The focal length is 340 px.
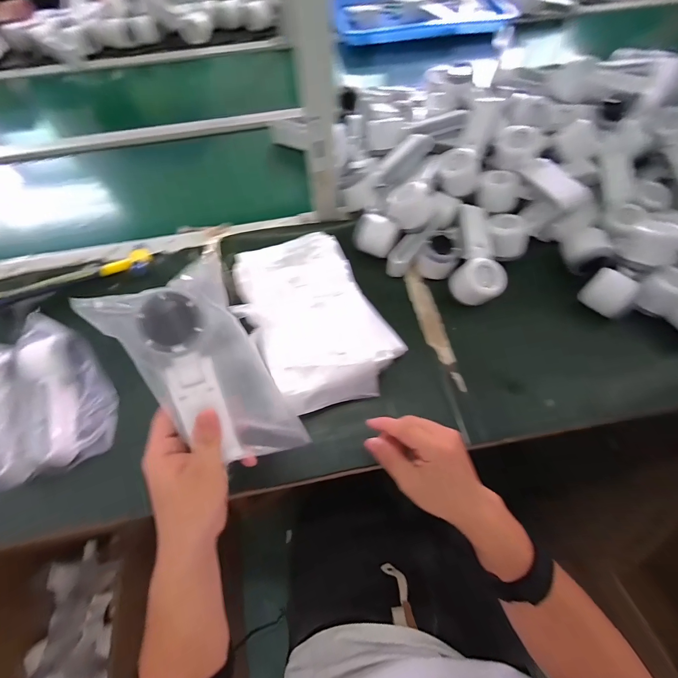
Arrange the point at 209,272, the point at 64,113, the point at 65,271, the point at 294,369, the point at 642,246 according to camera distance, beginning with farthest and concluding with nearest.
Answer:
1. the point at 64,113
2. the point at 65,271
3. the point at 642,246
4. the point at 294,369
5. the point at 209,272

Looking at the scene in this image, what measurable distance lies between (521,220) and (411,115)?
33.7 cm

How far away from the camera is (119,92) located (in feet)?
4.318

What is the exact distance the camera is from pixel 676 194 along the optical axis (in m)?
0.548

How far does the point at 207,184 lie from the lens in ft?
6.714

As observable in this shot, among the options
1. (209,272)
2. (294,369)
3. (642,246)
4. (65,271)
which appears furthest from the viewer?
(65,271)

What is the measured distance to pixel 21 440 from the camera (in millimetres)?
400

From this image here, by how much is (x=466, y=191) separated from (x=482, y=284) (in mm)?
178

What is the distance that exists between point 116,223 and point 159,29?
1545mm

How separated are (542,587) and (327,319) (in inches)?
14.14

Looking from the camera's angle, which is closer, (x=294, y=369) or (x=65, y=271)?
(x=294, y=369)

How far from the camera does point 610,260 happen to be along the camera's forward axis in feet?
1.650

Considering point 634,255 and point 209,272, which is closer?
point 209,272

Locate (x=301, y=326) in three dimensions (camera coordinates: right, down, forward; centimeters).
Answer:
(-4.9, -1.6, 45.1)

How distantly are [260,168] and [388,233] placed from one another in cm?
178.2

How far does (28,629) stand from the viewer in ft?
2.275

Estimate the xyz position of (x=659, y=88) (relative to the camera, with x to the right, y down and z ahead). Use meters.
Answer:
(0.509, -0.399, 0.543)

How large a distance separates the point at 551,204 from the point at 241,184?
1.945 metres

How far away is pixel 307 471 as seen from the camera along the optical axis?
1.441 feet

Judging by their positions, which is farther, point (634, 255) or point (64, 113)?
point (64, 113)

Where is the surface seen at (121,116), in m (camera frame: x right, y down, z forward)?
(-0.887, -0.906, 1.389)

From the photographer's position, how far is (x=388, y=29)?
0.902 meters

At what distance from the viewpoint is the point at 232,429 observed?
1.040 ft
